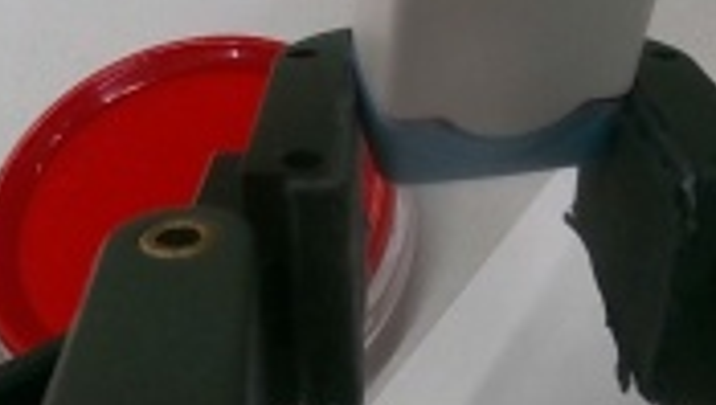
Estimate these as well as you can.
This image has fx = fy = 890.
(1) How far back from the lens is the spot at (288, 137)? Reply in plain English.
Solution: 3.5 inches.
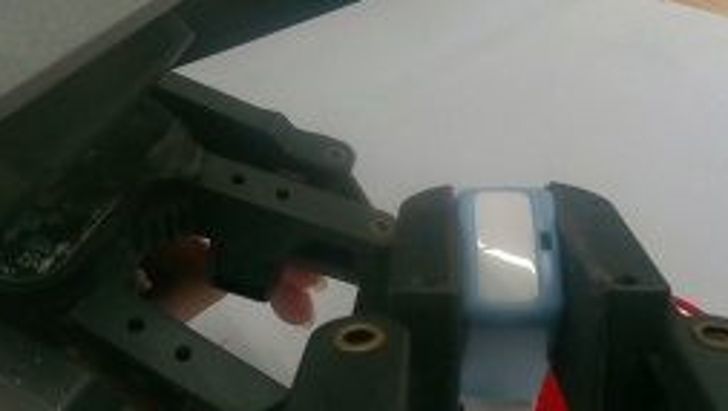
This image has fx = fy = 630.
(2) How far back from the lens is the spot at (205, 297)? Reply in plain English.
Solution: 7.1 inches.
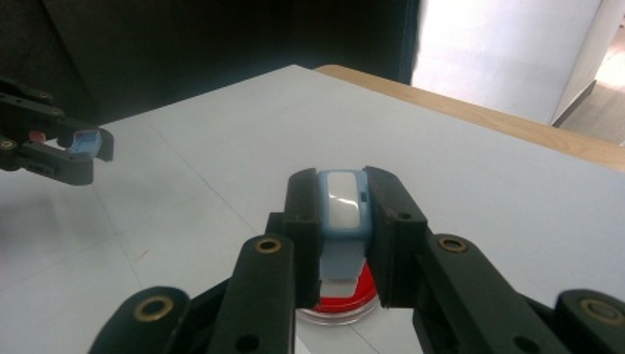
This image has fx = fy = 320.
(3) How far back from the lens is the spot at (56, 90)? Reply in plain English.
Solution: 37.8 inches.
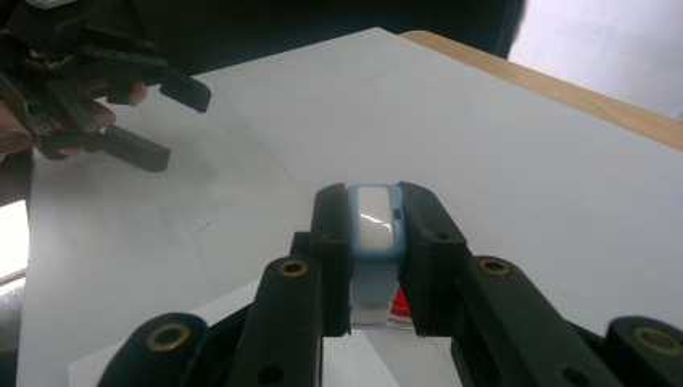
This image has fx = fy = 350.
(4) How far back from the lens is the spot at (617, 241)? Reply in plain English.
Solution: 9.4 inches.
